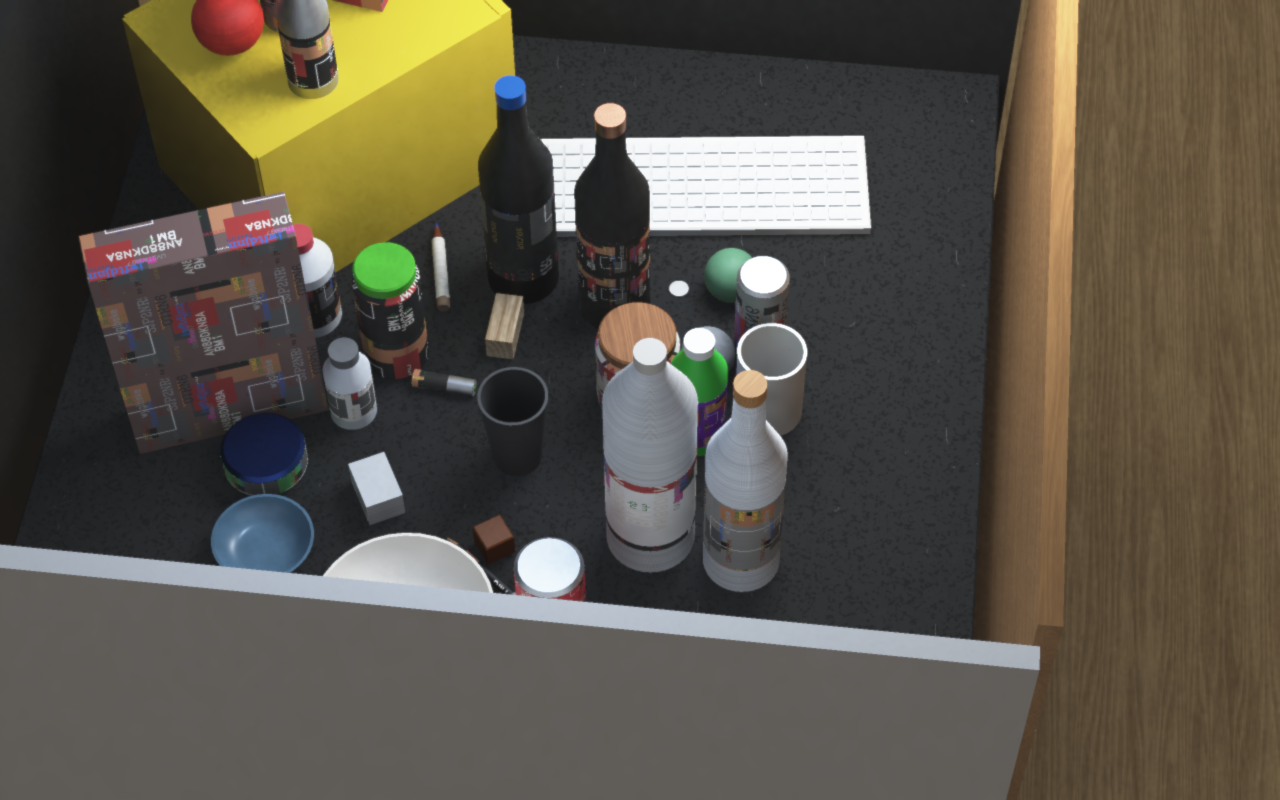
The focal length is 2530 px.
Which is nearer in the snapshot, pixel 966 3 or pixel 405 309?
pixel 405 309

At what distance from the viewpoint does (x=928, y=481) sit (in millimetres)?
2556

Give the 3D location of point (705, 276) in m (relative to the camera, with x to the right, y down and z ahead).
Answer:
(0.069, -0.130, 2.663)

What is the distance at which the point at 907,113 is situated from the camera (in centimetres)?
283.5

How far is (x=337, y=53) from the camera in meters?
2.576

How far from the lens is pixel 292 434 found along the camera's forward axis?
2551mm

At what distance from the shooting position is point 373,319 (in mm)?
2544

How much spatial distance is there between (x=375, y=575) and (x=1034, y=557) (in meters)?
0.702

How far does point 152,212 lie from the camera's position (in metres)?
2.760

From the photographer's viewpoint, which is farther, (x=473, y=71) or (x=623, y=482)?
(x=473, y=71)

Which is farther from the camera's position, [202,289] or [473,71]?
[473,71]

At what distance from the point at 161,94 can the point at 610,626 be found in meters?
1.010

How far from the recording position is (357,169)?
2615 millimetres

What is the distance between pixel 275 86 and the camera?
255.1 cm

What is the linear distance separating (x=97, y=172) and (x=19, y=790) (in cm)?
85.3

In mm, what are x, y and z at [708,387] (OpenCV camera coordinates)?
(67, -12, 2482)

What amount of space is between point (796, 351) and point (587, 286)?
0.232 metres
